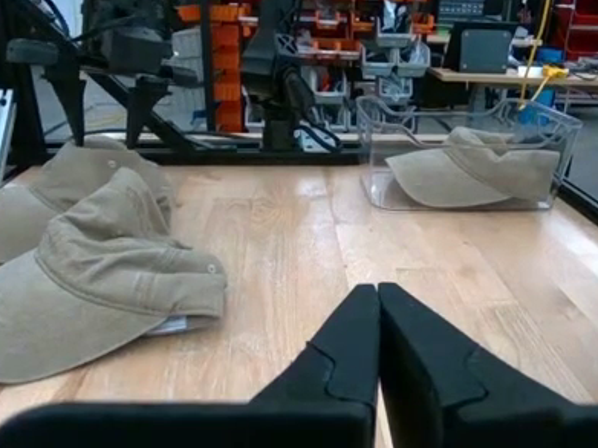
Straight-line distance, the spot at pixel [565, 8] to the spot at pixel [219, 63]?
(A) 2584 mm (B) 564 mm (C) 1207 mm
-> (A) 2584 mm
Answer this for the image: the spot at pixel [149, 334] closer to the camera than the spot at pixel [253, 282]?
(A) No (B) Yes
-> (B) Yes
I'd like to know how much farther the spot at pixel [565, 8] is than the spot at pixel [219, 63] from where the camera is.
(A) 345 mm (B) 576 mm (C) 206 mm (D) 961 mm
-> (D) 961 mm
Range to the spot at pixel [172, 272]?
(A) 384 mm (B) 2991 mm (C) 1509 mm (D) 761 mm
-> (A) 384 mm
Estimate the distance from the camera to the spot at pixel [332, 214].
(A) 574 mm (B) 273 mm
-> (A) 574 mm
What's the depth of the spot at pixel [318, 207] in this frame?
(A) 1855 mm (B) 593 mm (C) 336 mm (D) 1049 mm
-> (B) 593 mm
